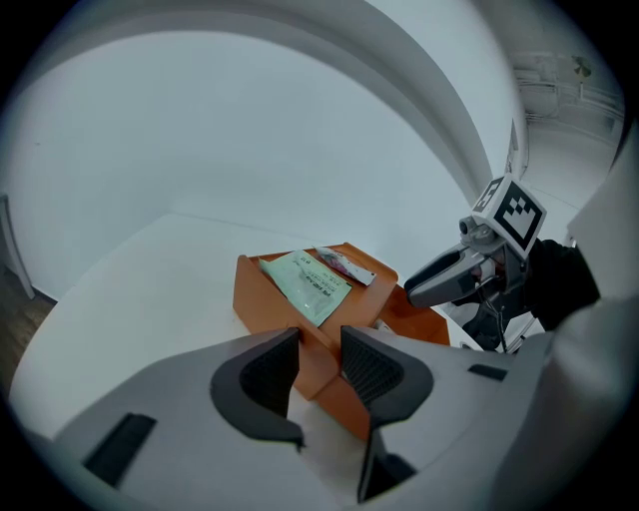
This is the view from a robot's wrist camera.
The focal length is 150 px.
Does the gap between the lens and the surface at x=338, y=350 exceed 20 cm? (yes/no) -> No.
